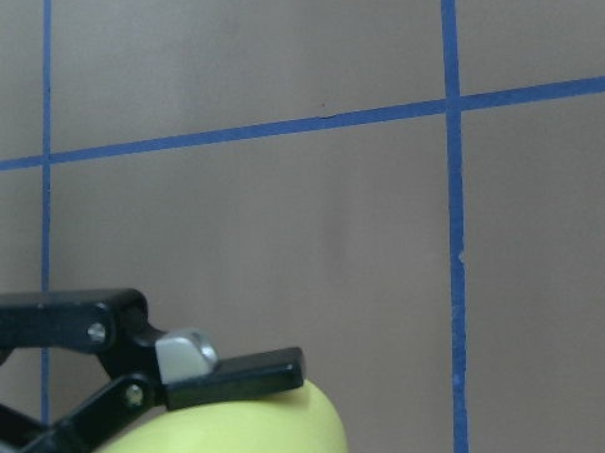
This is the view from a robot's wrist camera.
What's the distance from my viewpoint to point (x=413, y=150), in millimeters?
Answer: 402 millimeters
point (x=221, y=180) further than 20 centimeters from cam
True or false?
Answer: True
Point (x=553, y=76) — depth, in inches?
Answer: 14.2 inches
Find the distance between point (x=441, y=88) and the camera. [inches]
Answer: 15.6 inches
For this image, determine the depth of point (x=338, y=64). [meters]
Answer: 0.433 meters
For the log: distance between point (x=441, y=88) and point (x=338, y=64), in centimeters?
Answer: 8.3 centimeters
